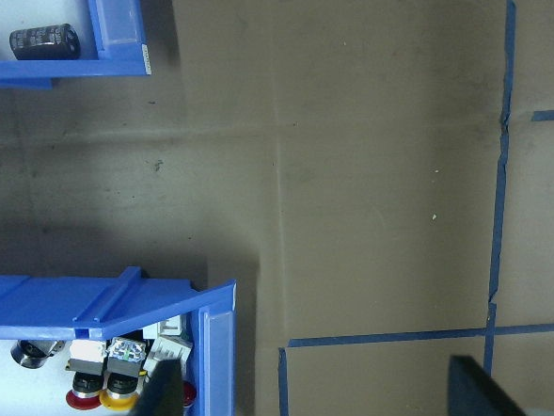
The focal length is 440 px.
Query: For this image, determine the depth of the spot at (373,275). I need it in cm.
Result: 47.4 cm
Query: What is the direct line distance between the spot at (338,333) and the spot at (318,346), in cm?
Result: 2.7 cm
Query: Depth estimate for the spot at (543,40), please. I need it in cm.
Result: 42.1 cm
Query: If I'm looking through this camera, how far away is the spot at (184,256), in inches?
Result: 18.4 in
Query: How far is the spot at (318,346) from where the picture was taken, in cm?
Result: 49.3 cm
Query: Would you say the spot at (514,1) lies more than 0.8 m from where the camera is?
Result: no
